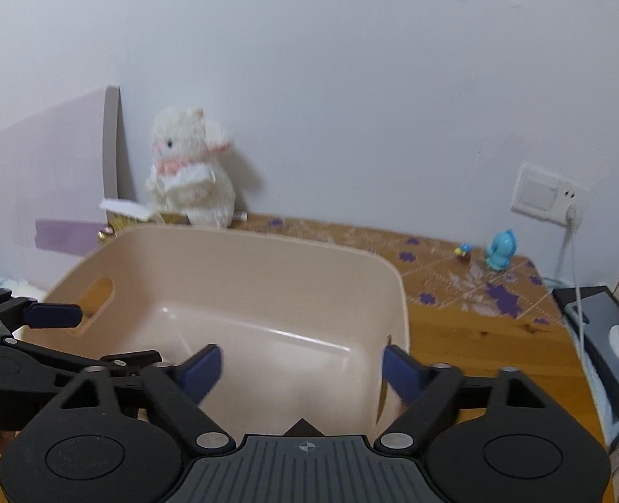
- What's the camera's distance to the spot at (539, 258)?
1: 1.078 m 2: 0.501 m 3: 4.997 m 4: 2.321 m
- 2
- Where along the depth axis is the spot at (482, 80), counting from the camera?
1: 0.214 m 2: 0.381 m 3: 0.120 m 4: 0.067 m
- 2
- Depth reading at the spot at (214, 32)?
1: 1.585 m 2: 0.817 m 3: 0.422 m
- 3
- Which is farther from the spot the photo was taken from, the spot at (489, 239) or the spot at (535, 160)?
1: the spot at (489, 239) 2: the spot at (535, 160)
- 1
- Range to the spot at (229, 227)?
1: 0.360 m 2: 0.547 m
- 2
